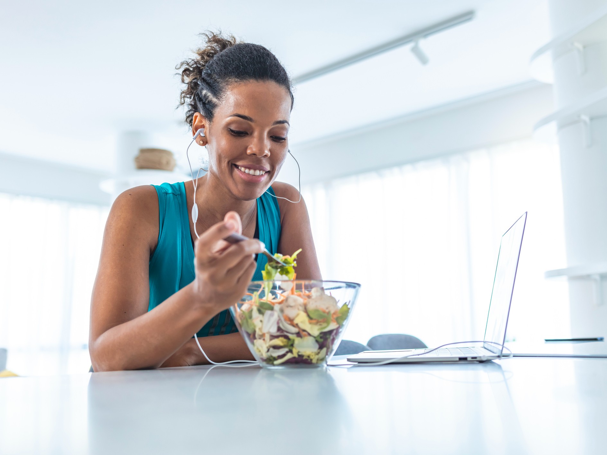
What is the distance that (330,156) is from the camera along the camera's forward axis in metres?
5.81

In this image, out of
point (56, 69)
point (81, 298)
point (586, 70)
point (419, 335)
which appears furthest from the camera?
point (81, 298)

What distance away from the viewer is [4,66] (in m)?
3.87

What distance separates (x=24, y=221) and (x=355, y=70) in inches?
171

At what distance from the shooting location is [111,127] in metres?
5.06

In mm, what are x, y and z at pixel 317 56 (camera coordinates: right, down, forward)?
(103, -1316, 3866)

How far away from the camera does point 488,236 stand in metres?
4.54

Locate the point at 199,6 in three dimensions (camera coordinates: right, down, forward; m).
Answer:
(-0.66, -1.40, 3.18)

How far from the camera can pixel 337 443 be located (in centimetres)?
29

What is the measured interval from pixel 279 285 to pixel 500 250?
64cm

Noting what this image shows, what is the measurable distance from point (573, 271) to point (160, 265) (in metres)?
2.03

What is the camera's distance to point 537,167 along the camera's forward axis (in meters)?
4.39

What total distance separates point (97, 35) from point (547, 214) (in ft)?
12.4

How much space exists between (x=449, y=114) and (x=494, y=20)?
1.51m

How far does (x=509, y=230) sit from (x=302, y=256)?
0.57m

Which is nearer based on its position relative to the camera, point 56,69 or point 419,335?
point 56,69

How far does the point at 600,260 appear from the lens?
2401 millimetres

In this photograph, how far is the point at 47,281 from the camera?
19.6 feet

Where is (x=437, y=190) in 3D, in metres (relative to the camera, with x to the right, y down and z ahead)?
(1.30, -0.36, 4.90)

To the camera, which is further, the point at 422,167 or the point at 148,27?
the point at 422,167

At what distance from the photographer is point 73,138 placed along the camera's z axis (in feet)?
17.5

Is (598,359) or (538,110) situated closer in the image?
(598,359)

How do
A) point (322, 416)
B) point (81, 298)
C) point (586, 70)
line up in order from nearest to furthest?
point (322, 416) → point (586, 70) → point (81, 298)
